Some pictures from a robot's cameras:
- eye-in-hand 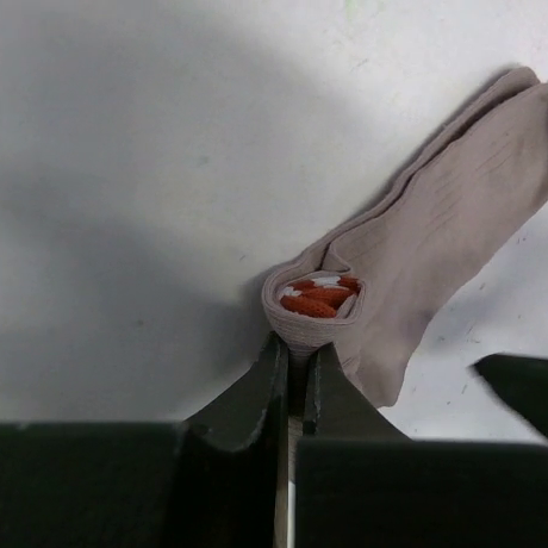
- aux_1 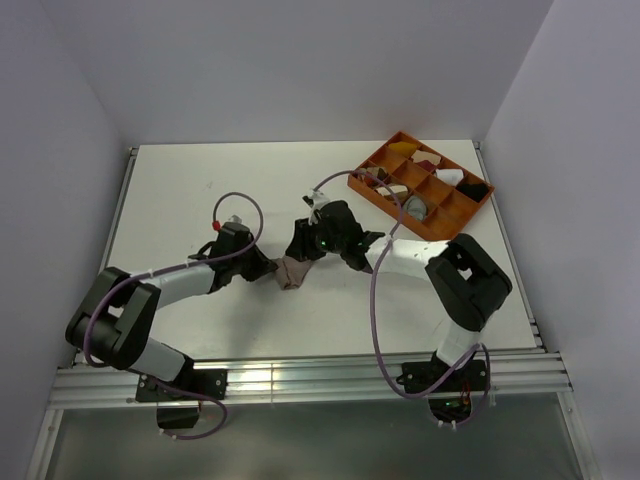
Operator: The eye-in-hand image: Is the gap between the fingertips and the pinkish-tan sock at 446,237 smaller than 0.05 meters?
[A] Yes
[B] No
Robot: B
